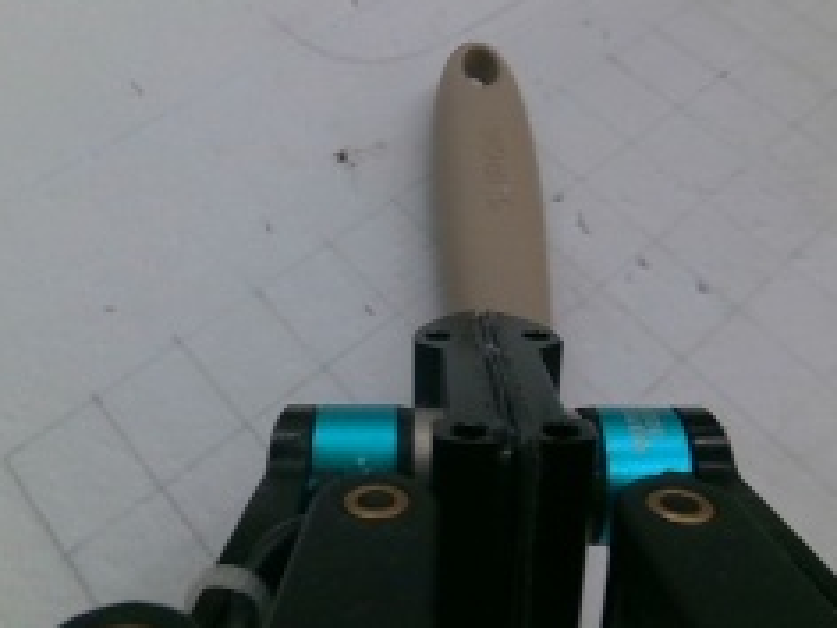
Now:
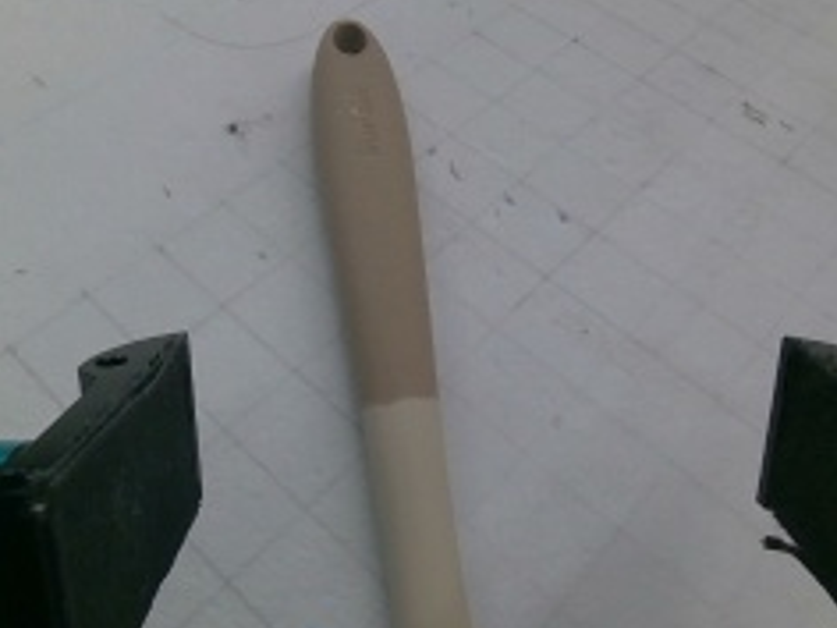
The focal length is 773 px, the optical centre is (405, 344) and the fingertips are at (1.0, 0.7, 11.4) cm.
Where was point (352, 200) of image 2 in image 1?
[473, 256]
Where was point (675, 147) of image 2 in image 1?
[832, 211]
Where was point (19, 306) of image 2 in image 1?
[107, 350]
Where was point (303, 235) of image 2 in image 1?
[414, 289]
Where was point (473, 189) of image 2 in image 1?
[603, 247]
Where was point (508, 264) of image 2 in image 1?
[639, 340]
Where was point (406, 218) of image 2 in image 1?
[531, 281]
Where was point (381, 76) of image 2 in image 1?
[512, 109]
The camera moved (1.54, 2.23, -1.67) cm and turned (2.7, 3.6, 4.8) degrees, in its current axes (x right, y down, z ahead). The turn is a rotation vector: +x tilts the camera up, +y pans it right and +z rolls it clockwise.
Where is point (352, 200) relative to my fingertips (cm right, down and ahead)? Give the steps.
In image 1: (473, 256)
Lens distortion: small
With the camera's turn undone = (473, 256) rotated by (-2.7, -3.6, -4.8) degrees = (418, 290)
Parallax in y = 290 - 200 = 90 px
Pixels from centre = 290 - 344 = -54 px
Depth = (focal length * move down - pixels from centre * move ahead) / parallax = (773 * 2.23 - (-54) * (-1.67)) / 90 = (1723.79 - 90.18) / 90 = 1633.61 / 90 = 18.2 cm
Right of the camera = (x - centre x) * depth / focal length = (352 - 405) * 18.2 / 773 = -1.2 cm
Down from the camera = (y - centre y) * depth / focal length = (200 - 344) * 18.2 / 773 = -3.4 cm
Offset = (right, down, depth) - fingertips = (-1.2, -3.4, 18.2) - (1.0, 0.7, 11.4) = (-2.2, -4.1, 6.8) cm
Would the fingertips close on that exact spot? no
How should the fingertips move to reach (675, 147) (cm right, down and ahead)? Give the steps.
In image 1: (832, 211)
Lens distortion: small
With the camera's turn undone = (832, 211) rotated by (-2.7, -3.6, -4.8) degrees = (757, 220)
Parallax in x = 757 - 675 = 82 px
Pixels from centre = 757 - 405 = 352 px
Depth = (focal length * move right - pixels from centre * move ahead) / parallax = (773 * 1.54 - 352 * (-1.67)) / 82 = (1190.42 - (-587.84)) / 82 = 1778.26 / 82 = 21.7 cm
Right of the camera = (x - centre x) * depth / focal length = (675 - 405) * 21.7 / 773 = 7.6 cm
Down from the camera = (y - centre y) * depth / focal length = (147 - 344) * 21.7 / 773 = -5.5 cm
Offset = (right, down, depth) - fingertips = (7.6, -5.5, 21.7) - (1.0, 0.7, 11.4) = (6.6, -6.2, 10.3) cm
Would the fingertips close on that exact spot? no
